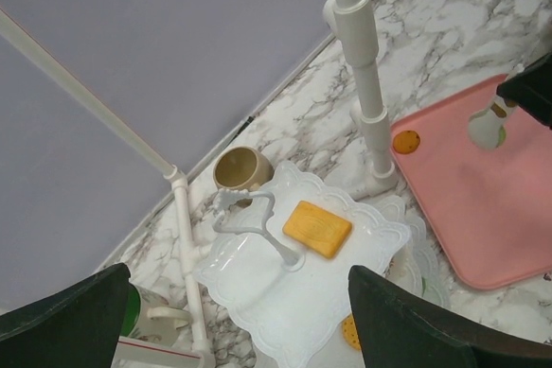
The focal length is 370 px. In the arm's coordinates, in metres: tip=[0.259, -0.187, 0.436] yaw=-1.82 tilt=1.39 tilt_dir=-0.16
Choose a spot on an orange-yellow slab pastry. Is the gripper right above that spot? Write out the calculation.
Orange-yellow slab pastry: pixel (317, 229)
Where the gripper would land: (330, 343)
Gap right in the picture ≈ -0.003 m
Gap up in the picture ≈ 0.095 m
Picture right, in the arm's axes = (cos(yaw), sin(yaw)) = (cos(-1.82), sin(-1.82)) = (-0.247, -0.969)
Picture up, in the arm's axes = (-sin(yaw), cos(yaw)) = (0.969, -0.247)
Move = gap right × picture right + gap up × picture up = -0.003 × (-0.247, -0.969) + 0.095 × (0.969, -0.247) = (0.093, -0.021) m
Target = tip + move = (0.259, -0.187) + (0.093, -0.021) = (0.352, -0.208) m
Distance to move = √(0.093² + (-0.021)²) = 0.095 m
Lined up (within 0.02 m)? 0.095 ≥ 0.02, so no
